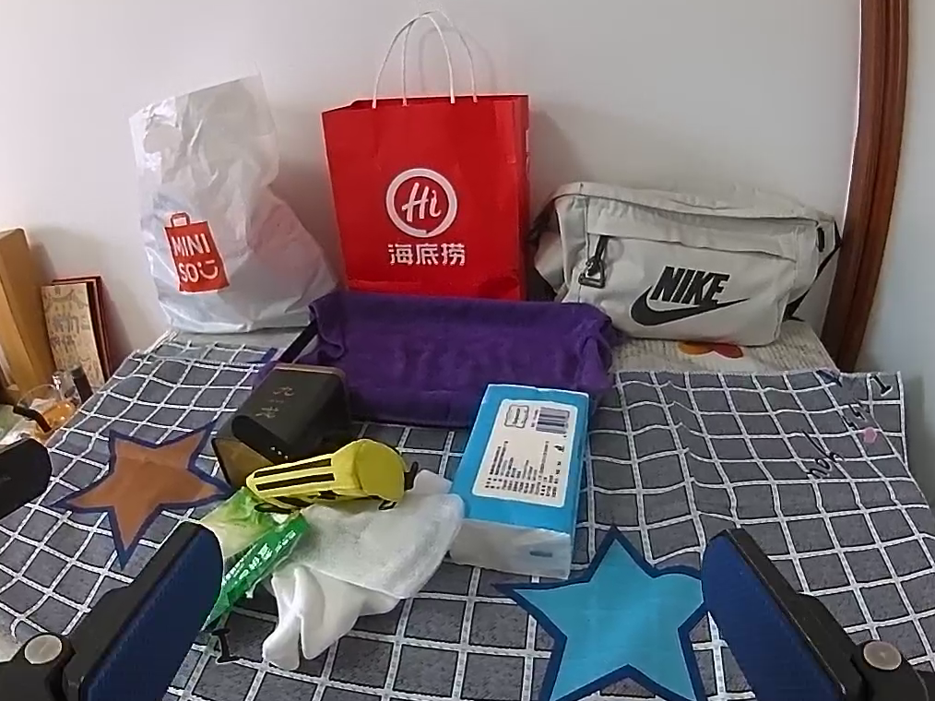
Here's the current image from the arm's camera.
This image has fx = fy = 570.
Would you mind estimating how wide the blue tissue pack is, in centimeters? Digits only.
8.9

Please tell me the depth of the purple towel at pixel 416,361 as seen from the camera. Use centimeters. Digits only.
63.4

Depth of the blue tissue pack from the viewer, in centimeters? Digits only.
39.7

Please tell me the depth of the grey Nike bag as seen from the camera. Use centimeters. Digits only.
61.0

